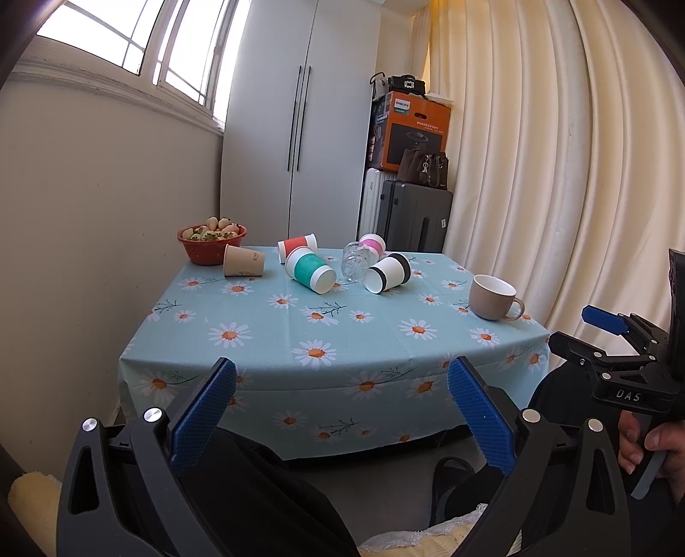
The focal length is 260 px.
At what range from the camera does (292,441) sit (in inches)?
15.12

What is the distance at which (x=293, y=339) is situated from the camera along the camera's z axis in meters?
0.378

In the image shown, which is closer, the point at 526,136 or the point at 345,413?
the point at 345,413

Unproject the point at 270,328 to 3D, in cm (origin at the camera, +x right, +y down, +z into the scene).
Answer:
(-11.4, 6.6, 39.6)

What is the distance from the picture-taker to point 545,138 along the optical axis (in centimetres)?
75.6

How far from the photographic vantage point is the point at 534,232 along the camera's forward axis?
0.925 m

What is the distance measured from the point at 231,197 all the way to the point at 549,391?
1913 millimetres

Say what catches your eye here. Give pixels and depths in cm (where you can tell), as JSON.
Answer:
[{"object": "pink-sleeved cup", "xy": [373, 244]}, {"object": "glass", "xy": [354, 265]}, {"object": "wardrobe", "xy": [299, 128], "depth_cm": 154.3}]

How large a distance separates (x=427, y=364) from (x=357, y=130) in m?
1.740

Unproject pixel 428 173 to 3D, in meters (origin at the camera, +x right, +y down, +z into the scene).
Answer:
(0.487, -0.653, 1.379)

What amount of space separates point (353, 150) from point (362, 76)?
0.587m

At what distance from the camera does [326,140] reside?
1.619m

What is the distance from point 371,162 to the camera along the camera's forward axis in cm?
170.7

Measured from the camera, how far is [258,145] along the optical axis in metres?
1.538

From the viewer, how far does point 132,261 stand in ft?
2.177

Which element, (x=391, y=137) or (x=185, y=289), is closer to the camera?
(x=185, y=289)

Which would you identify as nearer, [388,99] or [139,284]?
[139,284]

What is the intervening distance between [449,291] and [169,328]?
0.592 metres
